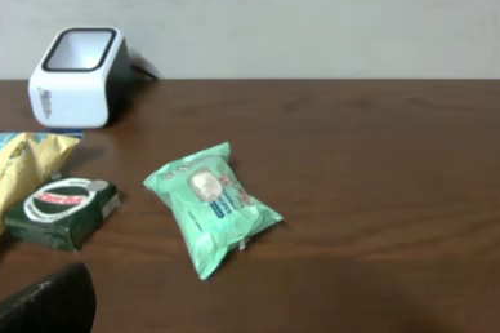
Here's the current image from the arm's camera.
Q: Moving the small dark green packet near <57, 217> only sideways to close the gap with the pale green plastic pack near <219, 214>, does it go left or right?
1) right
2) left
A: 1
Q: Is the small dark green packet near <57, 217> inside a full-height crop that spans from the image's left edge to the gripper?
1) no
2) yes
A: 2
